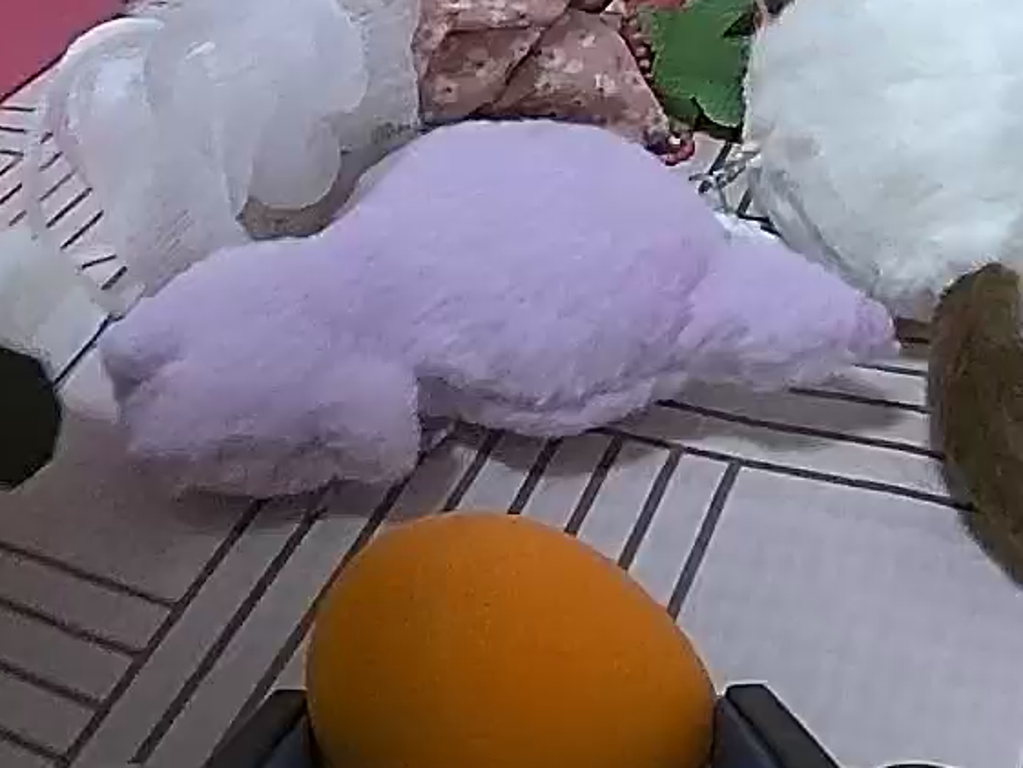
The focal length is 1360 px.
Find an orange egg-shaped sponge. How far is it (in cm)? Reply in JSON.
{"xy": [509, 695], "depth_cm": 14.1}
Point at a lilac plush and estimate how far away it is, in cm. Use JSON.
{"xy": [509, 276], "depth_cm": 20.2}
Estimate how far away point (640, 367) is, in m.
0.201
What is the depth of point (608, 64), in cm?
28.1
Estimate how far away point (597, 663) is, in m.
0.144
